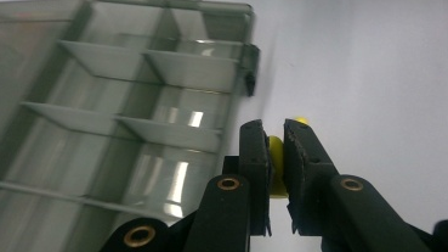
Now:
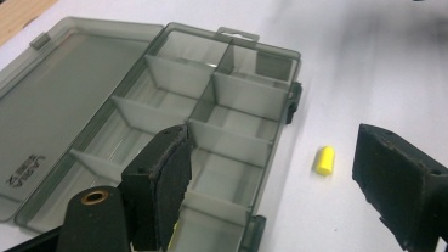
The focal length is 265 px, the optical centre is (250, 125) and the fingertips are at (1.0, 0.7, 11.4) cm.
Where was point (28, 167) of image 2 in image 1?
out of view
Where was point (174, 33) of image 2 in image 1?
[99, 4]
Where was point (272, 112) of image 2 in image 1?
[227, 86]
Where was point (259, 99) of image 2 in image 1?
[209, 73]
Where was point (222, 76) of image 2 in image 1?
[158, 52]
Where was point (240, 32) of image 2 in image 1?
out of view
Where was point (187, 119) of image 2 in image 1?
[117, 117]
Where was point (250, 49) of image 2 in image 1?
[193, 10]
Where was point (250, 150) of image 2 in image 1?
[202, 140]
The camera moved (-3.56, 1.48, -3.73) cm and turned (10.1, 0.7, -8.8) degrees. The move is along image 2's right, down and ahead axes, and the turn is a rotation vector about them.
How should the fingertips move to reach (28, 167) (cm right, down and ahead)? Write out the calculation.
Match in image 1: out of view, so can't triangulate
Depth ~ 19.3 cm
Right of the camera ~ -16.4 cm
Down from the camera ~ 3.1 cm
Offset = (right, down, depth) - fingertips = (-16.4, 3.1, 19.3) - (1.0, 0.7, 11.4) = (-17.4, 2.4, 7.9) cm
Is that point where the fingertips would close? no
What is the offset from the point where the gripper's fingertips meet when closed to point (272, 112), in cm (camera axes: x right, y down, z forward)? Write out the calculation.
Match in image 1: (227, 86)
Lens distortion: small
Without the rotation = (227, 86) rotated by (-10.1, -0.7, 8.8) degrees = (227, 130)
Parallax in x = 227 - 272 = -45 px
Pixels from centre = 227 - 250 = -23 px
Depth = (focal length * move right - pixels from centre * move ahead) / parallax = (265 * (-3.56) - (-23) * (-3.73)) / (-45) = (-943.4 - 85.79) / (-45) = -1029.19 / (-45) = 22.9 cm
Right of the camera = (x - centre x) * depth / focal length = (272 - 250) * 22.9 / 265 = 1.9 cm
Down from the camera = (y - centre y) * depth / focal length = (112 - 125) * 22.9 / 265 = -1.1 cm
Offset = (right, down, depth) - fingertips = (1.9, -1.1, 22.9) - (1.0, 0.7, 11.4) = (0.9, -1.8, 11.5) cm
Is that point where the fingertips would close? no
